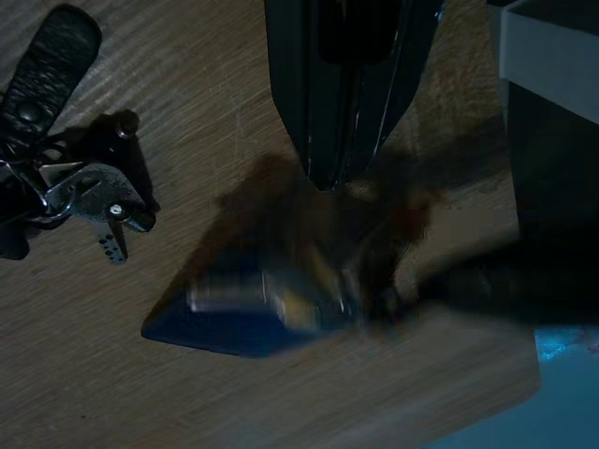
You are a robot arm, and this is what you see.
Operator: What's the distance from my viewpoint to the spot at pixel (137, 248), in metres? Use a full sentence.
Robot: Measured from the camera, the spot at pixel (137, 248) is 0.156m away.
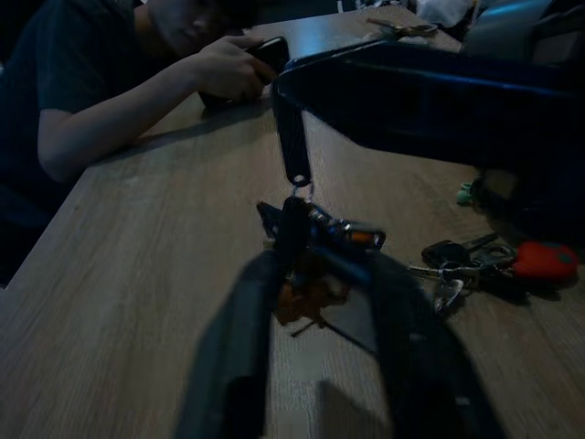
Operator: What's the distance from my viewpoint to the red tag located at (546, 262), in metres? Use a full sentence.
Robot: Measured from the camera, the red tag located at (546, 262) is 0.285m away.
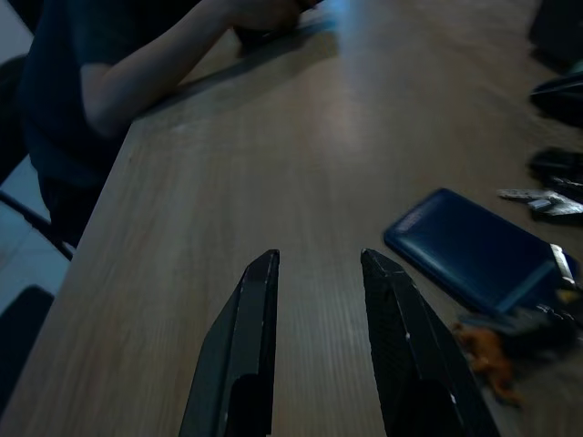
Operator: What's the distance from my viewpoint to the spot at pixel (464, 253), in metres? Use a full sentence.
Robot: Measured from the camera, the spot at pixel (464, 253) is 0.260m away.
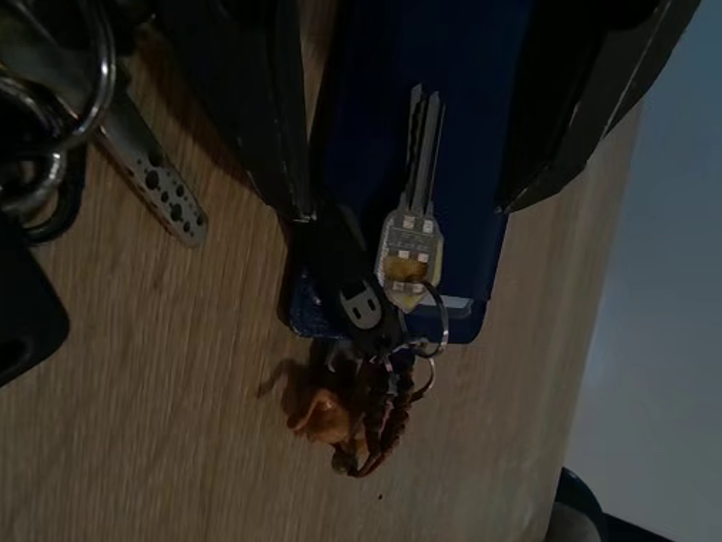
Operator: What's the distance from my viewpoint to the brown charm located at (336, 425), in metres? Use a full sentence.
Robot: Measured from the camera, the brown charm located at (336, 425) is 0.138m away.
